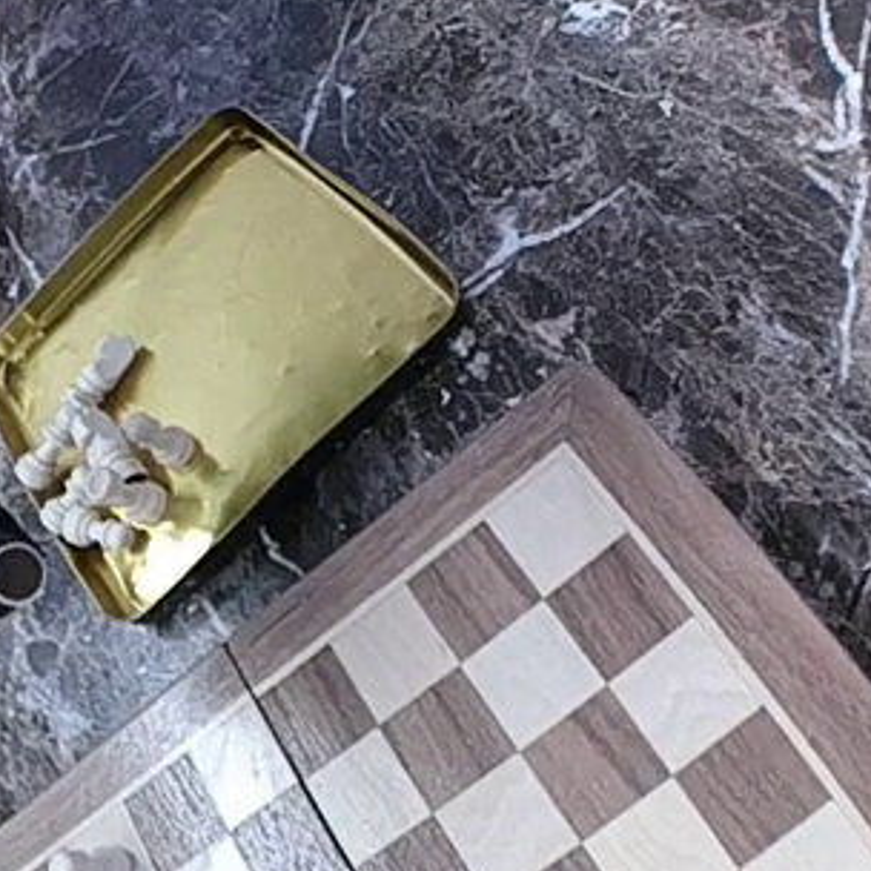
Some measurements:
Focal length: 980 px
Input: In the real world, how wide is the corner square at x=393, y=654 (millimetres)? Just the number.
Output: 28
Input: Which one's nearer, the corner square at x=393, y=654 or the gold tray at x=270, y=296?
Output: corner square
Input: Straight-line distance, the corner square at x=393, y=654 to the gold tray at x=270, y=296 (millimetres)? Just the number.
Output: 165
